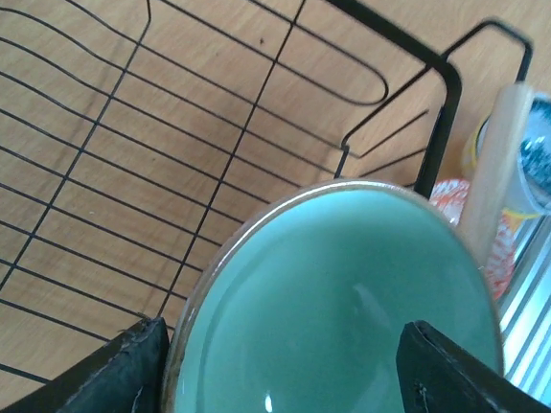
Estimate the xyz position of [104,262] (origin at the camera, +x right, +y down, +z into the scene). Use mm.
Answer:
(-147, 48, 323)

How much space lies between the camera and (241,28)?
38.1 centimetres

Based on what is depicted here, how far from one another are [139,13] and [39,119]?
135 millimetres

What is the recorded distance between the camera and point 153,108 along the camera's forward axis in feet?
1.14

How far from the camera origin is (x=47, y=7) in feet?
1.10

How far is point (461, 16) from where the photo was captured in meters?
0.46

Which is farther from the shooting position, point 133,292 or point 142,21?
point 142,21

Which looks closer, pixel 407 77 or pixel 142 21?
pixel 142 21

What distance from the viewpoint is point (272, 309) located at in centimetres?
14.2

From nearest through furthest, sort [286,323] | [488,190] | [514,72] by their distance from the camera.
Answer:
1. [286,323]
2. [488,190]
3. [514,72]

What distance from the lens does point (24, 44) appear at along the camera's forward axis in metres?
0.33

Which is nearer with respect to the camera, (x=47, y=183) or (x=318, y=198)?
(x=318, y=198)

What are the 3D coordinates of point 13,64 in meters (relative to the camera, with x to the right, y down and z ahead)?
(-0.225, -0.122, 0.322)

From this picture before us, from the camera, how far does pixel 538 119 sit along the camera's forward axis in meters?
0.37

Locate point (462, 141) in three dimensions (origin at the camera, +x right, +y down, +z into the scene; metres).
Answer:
(0.219, -0.076, 0.435)

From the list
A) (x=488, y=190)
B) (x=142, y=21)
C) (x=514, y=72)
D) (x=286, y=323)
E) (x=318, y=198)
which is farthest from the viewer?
(x=514, y=72)

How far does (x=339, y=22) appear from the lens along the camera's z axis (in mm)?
412

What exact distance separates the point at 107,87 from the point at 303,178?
0.20 m

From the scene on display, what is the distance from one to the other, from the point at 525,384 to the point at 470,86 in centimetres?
35.1

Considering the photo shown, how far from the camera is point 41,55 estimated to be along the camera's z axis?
0.33 meters

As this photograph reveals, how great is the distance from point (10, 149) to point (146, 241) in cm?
13.2

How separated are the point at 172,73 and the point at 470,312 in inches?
12.66

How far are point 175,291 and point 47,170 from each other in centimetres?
15.0
